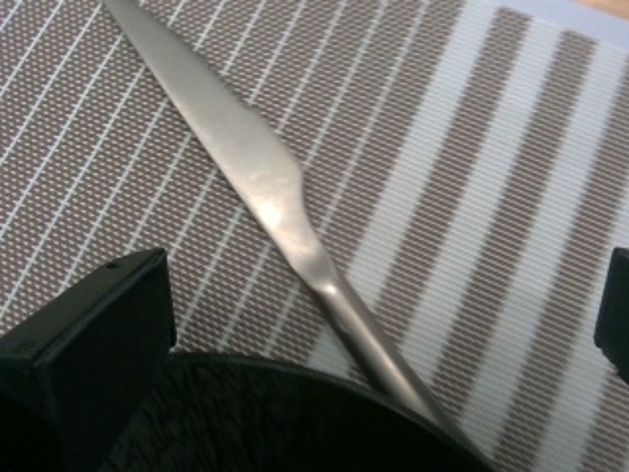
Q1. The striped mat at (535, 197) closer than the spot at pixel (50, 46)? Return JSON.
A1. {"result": true}

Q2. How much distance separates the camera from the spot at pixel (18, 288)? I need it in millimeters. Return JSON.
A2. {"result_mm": 132}

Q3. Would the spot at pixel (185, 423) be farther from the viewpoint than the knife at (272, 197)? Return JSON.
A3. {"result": false}

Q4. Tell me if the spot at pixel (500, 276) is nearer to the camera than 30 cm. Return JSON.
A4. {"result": true}

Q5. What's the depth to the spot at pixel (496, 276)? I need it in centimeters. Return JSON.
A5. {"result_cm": 12.2}

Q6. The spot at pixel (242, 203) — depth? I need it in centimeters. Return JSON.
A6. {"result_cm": 13.2}

